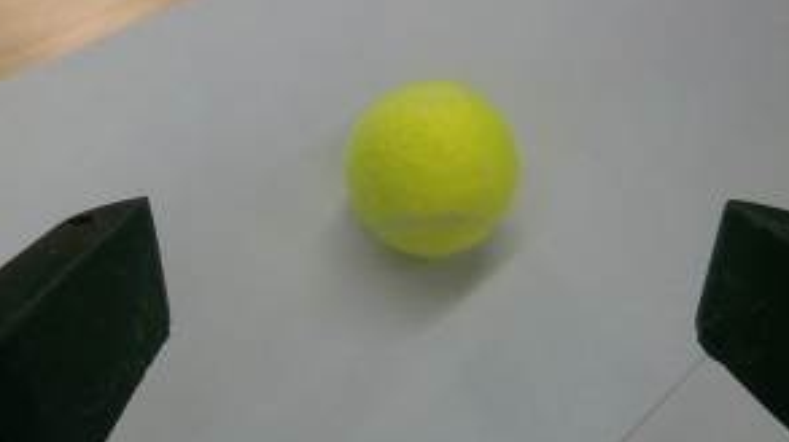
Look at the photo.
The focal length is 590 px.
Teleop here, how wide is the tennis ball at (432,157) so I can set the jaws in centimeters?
around 6.1 cm

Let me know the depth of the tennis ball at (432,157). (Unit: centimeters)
around 19.6 cm

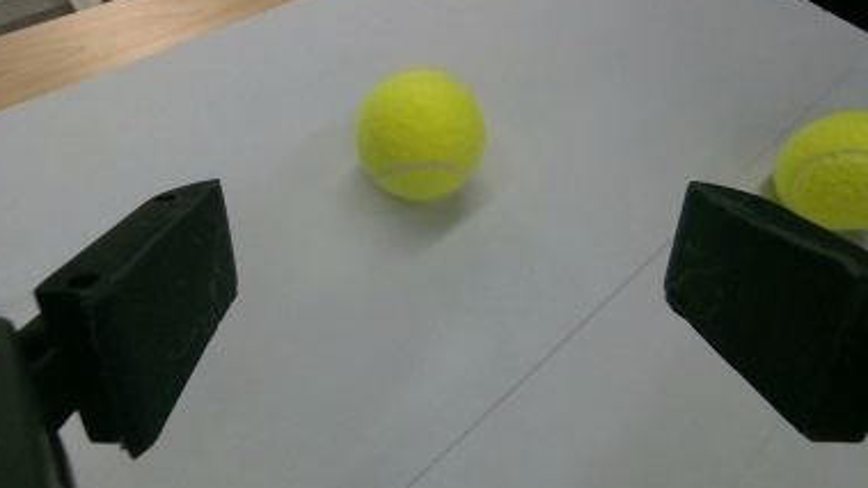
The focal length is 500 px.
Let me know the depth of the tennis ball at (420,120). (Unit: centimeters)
around 22.7 cm

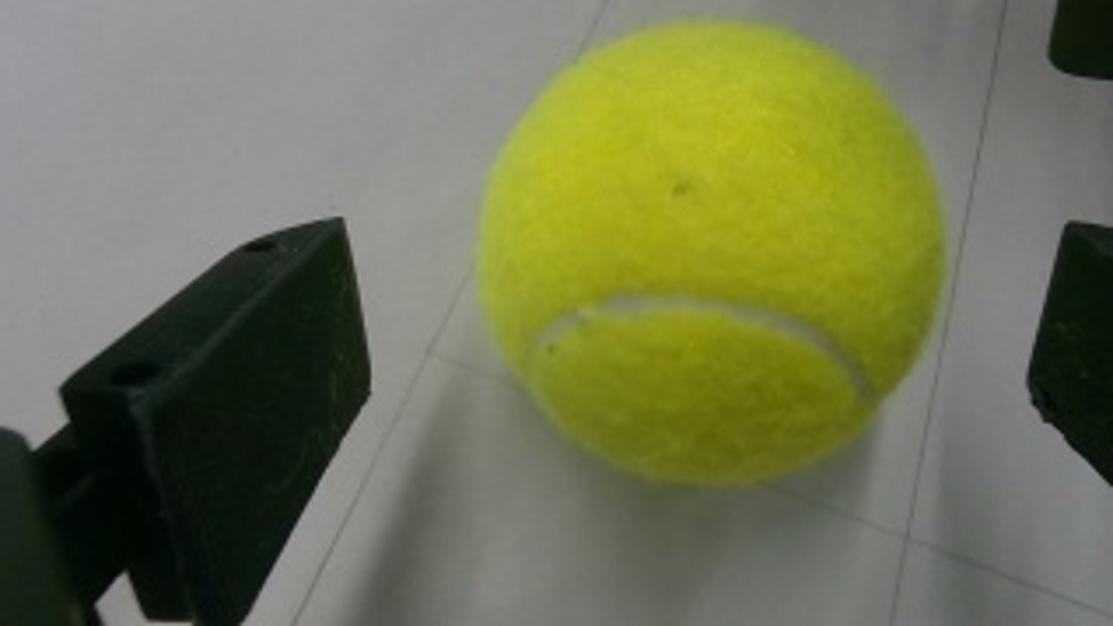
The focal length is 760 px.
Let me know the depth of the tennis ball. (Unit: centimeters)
around 8.5 cm

